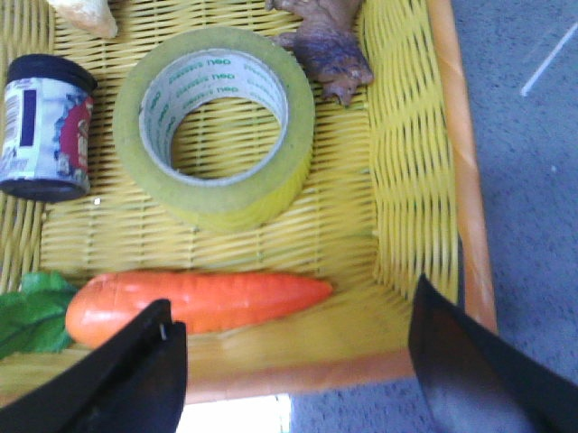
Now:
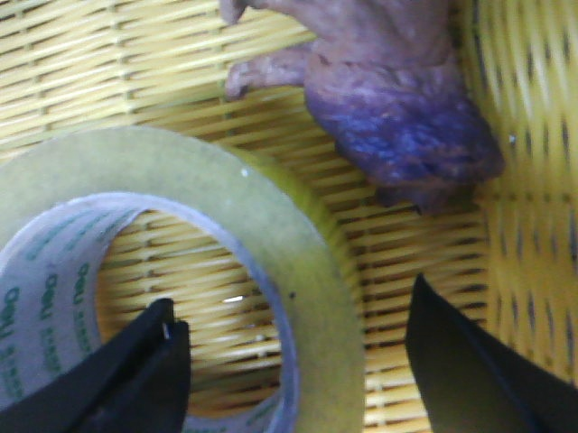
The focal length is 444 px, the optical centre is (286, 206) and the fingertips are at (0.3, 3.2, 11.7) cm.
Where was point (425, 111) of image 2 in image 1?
[341, 44]
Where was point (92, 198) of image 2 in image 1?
[210, 50]
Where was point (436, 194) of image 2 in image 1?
[346, 90]
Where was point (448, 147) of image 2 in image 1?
[349, 57]
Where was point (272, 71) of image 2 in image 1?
[279, 39]
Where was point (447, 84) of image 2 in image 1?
[349, 37]
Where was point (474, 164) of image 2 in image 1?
[360, 70]
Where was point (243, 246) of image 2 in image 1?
[271, 68]
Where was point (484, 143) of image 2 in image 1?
[364, 63]
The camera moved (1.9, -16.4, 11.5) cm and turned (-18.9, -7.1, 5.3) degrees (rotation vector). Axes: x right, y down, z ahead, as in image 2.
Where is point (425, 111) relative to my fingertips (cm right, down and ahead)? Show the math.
In image 1: (341, 44)
Lens distortion: small
Corrected for the turn = (341, 44) rotated by (18.9, 7.1, -5.3) degrees = (390, -169)
Disparity in y = -169 − 111 = -280 px
Pixels from centre = -169 − 206 = -375 px
Depth = (focal length × move down − pixels from centre × move ahead) / disparity = (444 × (-16.4) − (-375) × 11.5) / (-280) = (-7281.6 − (-4312.5)) / (-280) = -2969.1 / (-280) = 10.6 cm
Right of the camera = (x − centre x) × depth / focal length = (425 − 286) × 10.6 / 444 = 3.3 cm
Down from the camera = (y − centre y) × depth / focal length = (111 − 206) × 10.6 / 444 = -2.3 cm
Offset = (right, down, depth) − fingertips = (3.3, -2.3, 10.6) − (0.3, 3.2, 11.7) = (3.0, -5.5, -1.1) cm
Between the fingers? no
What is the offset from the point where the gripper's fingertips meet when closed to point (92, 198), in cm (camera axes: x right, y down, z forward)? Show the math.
In image 1: (210, 50)
Lens distortion: small
Corrected for the turn = (210, 50) rotated by (18.9, 7.1, -5.3) degrees = (233, -132)
Disparity in y = -132 − 198 = -330 px
Pixels from centre = -132 − 206 = -338 px
Depth = (focal length × move down − pixels from centre × move ahead) / disparity = (444 × (-16.4) − (-338) × 11.5) / (-330) = (-7281.6 − (-3887)) / (-330) = -3394.6 / (-330) = 10.3 cm
Right of the camera = (x − centre x) × depth / focal length = (92 − 286) × 10.3 / 444 = -4.5 cm
Down from the camera = (y − centre y) × depth / focal length = (198 − 206) × 10.3 / 444 = -0.2 cm
Offset = (right, down, depth) − fingertips = (-4.5, -0.2, 10.3) − (0.3, 3.2, 11.7) = (-4.8, -3.4, -1.4) cm
Between the fingers? no
